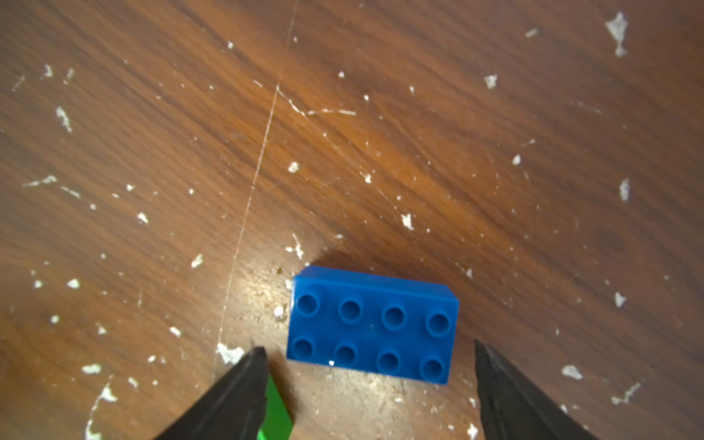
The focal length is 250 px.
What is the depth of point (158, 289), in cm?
11.7
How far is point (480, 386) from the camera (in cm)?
9.0
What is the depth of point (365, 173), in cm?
10.9
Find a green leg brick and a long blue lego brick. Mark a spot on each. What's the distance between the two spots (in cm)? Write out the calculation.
Green leg brick: at (279, 425), depth ~ 10.8 cm
Long blue lego brick: at (367, 323), depth ~ 9.3 cm
Offset across the image ~ 6.2 cm
Depth offset = 10.8 - 9.3 = 1.5 cm
Total distance = sqrt(offset across the image**2 + depth offset**2) = sqrt(6.2**2 + 1.5**2) = 6.4 cm
